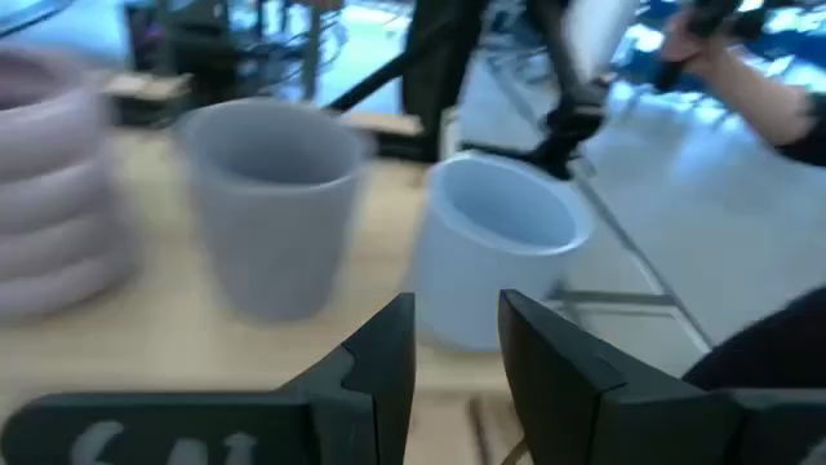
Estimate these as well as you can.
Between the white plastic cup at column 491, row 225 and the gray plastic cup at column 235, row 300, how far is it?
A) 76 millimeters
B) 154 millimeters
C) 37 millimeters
B)
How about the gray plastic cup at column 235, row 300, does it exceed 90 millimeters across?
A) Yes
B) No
B)
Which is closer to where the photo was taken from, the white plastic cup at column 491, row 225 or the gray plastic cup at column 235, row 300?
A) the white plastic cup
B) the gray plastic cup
B)
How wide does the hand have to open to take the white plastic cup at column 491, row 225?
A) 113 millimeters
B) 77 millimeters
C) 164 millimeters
B)
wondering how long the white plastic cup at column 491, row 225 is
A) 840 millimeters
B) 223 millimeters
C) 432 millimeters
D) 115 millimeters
D)
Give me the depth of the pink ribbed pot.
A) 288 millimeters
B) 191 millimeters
B)
